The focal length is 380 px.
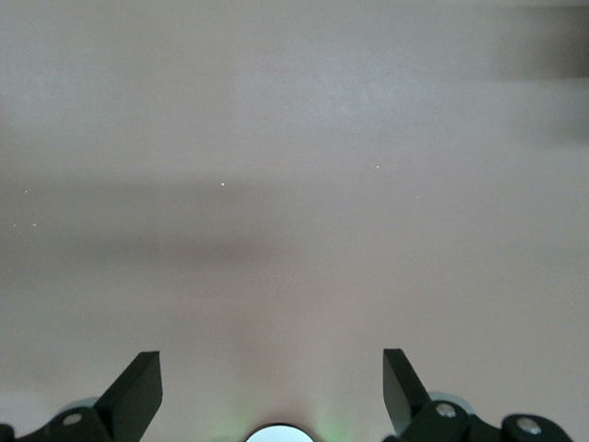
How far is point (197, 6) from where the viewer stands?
540mm

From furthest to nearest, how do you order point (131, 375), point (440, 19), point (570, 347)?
point (570, 347) → point (440, 19) → point (131, 375)

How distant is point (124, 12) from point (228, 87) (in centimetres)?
18.0

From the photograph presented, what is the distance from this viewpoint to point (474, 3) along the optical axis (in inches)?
21.25

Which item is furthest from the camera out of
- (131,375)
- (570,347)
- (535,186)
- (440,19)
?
(570,347)

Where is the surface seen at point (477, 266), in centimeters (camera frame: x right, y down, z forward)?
(31.2, 7.8, 63.8)

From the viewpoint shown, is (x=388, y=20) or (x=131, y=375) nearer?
(x=131, y=375)

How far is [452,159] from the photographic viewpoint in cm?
59.4

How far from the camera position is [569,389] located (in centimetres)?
69.7

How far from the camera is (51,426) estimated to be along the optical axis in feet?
0.335

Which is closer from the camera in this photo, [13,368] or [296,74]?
[296,74]

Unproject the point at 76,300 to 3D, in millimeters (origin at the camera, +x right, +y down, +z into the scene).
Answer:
(-375, 136, 649)

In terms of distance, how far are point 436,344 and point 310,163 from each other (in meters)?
0.396

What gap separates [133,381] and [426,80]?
0.573 meters

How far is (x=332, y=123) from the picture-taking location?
58.0cm

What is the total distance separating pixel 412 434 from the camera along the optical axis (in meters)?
0.095

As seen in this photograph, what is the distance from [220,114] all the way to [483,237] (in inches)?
18.54

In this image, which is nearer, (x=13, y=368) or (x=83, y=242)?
(x=83, y=242)

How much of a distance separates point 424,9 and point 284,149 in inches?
11.37

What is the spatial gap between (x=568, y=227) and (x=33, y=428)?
3.365 ft

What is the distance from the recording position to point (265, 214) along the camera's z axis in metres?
0.614

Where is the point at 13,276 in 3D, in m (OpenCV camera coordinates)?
(-0.476, 0.094, 0.637)

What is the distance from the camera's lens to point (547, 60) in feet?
1.833
